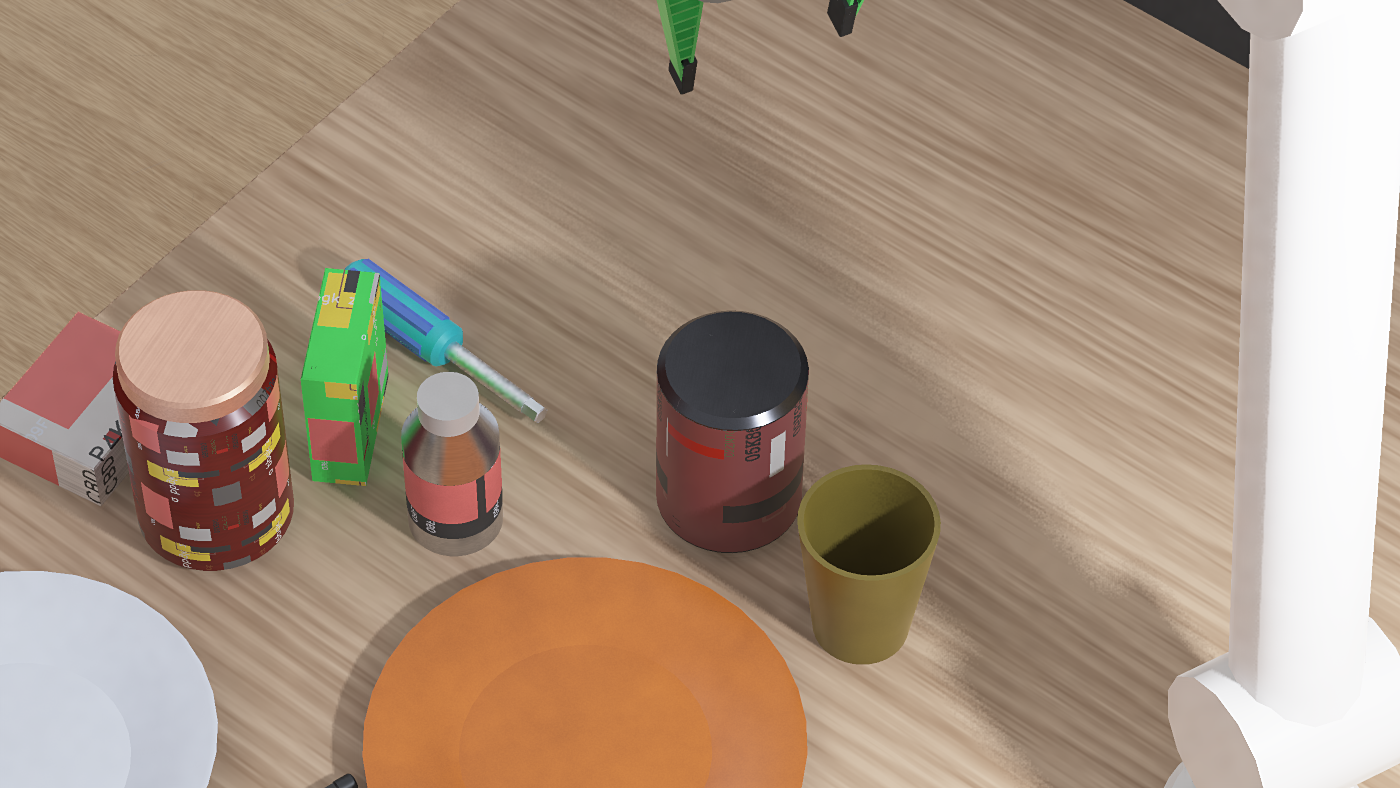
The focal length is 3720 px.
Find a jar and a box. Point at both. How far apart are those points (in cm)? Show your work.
Jar: pixel (203, 430), depth ≈ 176.5 cm
Box: pixel (69, 413), depth ≈ 187.9 cm
Difference across the image ≈ 8.3 cm
Depth difference = 187.9 - 176.5 = 11.4 cm
Straight-line distance = sqrt(difference across the image^2 + depth difference^2) = sqrt(8.3^2 + 11.4^2) = 14.1 cm
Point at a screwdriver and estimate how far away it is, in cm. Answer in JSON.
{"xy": [440, 339], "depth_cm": 192.2}
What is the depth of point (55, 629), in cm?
182.3
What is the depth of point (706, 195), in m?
2.016
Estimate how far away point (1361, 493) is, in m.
1.538
